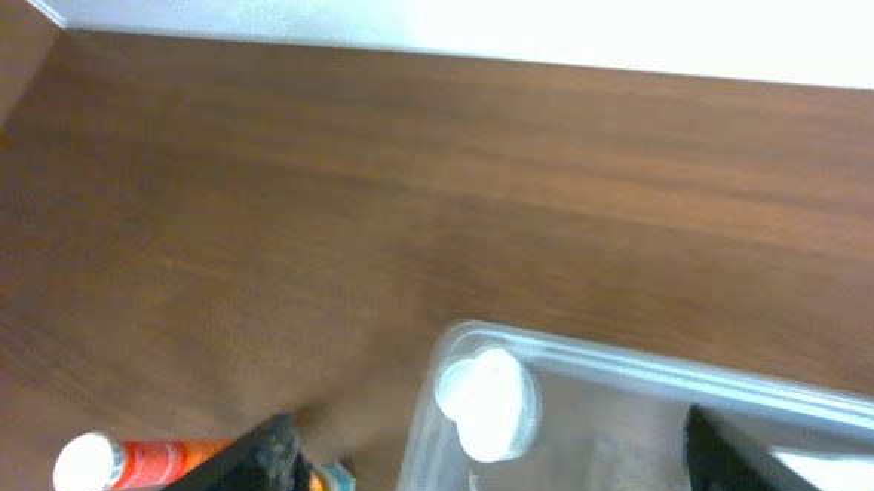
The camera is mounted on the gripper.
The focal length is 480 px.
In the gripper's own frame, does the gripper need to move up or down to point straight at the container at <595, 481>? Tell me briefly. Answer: It's down in the gripper's frame.
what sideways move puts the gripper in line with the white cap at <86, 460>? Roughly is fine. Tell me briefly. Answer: Maybe 222 mm to the left.
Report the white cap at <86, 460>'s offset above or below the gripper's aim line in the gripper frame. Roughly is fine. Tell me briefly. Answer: Approximately 145 mm down.
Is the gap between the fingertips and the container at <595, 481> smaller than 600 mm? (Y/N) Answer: Y
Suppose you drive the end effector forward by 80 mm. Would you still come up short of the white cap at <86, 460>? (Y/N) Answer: Y
